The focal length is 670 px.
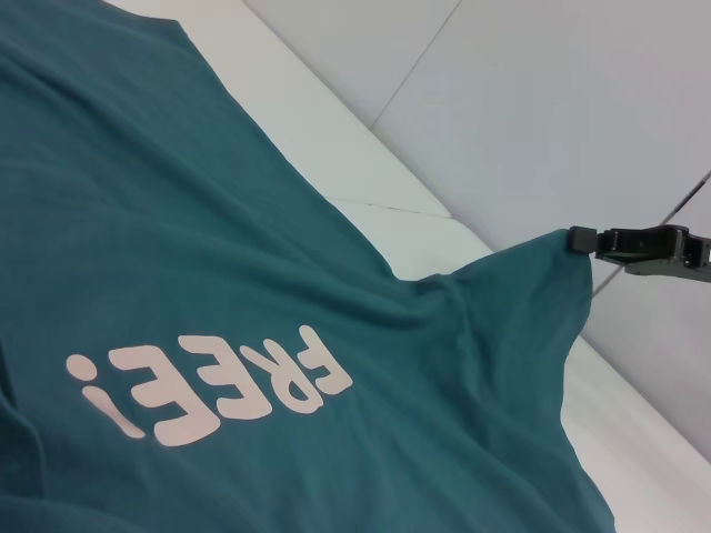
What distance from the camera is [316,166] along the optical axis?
2.233 ft

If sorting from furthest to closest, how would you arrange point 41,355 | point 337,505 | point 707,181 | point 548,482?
point 707,181 → point 548,482 → point 337,505 → point 41,355

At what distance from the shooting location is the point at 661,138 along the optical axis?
0.748m

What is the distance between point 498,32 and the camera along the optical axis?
0.849 m

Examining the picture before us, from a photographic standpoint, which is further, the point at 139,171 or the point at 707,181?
the point at 707,181

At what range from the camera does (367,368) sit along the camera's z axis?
420 mm

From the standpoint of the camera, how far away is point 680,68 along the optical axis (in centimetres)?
73.7

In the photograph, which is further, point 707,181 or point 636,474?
point 707,181

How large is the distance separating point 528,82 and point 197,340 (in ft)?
2.068

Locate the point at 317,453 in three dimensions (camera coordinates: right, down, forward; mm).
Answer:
(-15, 88, 327)

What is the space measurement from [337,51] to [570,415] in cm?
64.1

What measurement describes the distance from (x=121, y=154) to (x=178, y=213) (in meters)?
0.056

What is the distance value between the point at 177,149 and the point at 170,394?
246mm

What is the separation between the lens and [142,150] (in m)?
0.446

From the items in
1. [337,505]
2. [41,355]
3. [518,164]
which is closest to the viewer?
[41,355]

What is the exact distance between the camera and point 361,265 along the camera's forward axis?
53.1cm

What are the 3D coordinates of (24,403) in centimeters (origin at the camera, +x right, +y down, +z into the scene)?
(-11.5, 4.7, 24.4)

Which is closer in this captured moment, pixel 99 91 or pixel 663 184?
pixel 99 91

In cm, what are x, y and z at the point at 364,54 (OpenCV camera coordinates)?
(2.4, -30.8, 96.5)

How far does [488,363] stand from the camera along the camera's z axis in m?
0.471

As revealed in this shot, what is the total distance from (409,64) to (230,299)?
2.075 ft

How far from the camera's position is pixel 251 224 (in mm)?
461

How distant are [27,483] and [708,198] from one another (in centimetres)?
71.8
